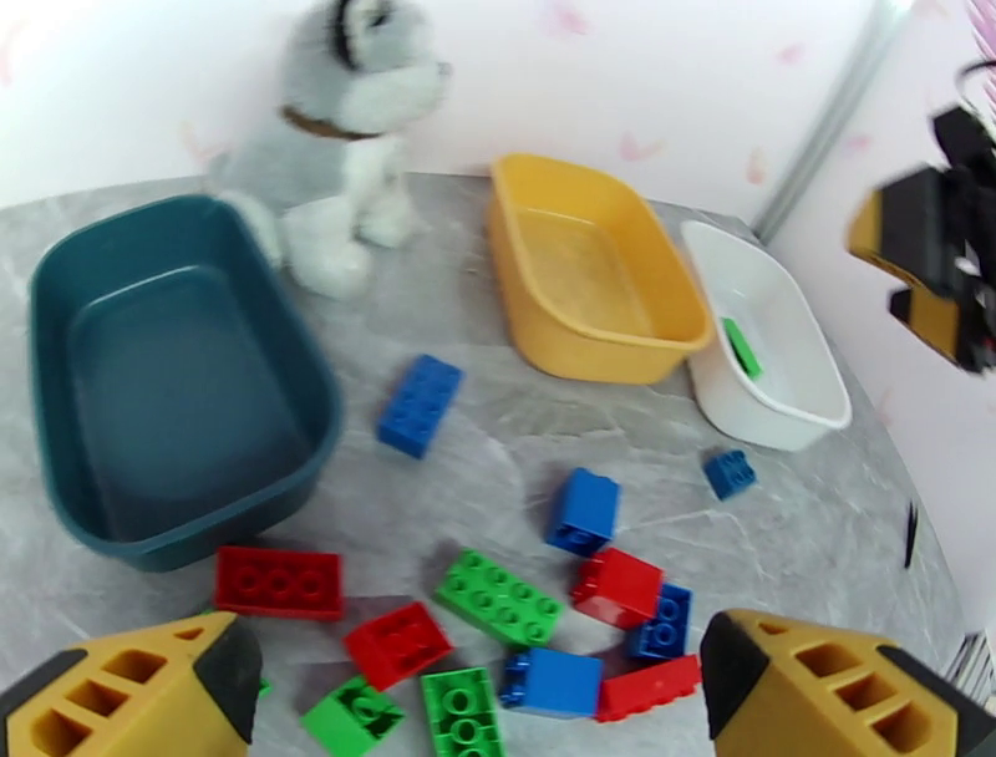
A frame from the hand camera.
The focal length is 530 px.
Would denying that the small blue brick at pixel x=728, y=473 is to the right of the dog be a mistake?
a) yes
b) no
a) yes

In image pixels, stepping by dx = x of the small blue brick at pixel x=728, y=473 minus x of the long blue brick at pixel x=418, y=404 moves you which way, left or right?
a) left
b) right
b) right

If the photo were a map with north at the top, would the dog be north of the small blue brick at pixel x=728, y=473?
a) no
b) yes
b) yes

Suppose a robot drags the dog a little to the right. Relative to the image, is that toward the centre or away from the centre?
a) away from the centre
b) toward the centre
b) toward the centre

